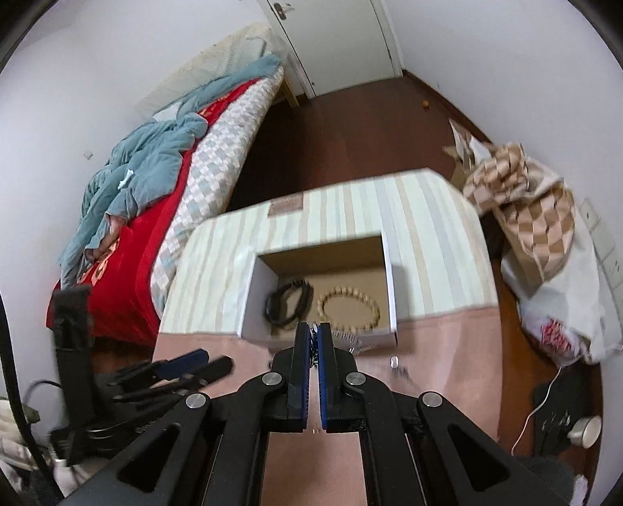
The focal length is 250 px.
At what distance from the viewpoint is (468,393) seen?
201 millimetres

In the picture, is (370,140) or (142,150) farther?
(370,140)

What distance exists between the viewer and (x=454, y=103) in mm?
1091

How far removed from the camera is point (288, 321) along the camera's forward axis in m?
0.324

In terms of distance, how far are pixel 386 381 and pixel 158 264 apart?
1.715 ft

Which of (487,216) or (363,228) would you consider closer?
(363,228)

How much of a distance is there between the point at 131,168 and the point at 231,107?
581mm

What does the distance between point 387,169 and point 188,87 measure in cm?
196.1

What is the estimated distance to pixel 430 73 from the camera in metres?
1.206

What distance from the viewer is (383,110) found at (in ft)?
4.694

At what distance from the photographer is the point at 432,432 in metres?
0.044

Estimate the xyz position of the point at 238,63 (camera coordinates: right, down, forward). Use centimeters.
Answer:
(-60.9, -160.5, 155.3)

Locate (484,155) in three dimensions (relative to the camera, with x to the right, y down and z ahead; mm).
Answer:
(605, -355, 659)

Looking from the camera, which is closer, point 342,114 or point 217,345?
point 217,345

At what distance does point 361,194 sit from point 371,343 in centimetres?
26.3

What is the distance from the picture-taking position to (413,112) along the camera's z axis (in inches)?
51.80

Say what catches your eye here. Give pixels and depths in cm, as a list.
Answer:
- box [378, 339]: 24.2 cm

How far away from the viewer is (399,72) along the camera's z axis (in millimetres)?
1711
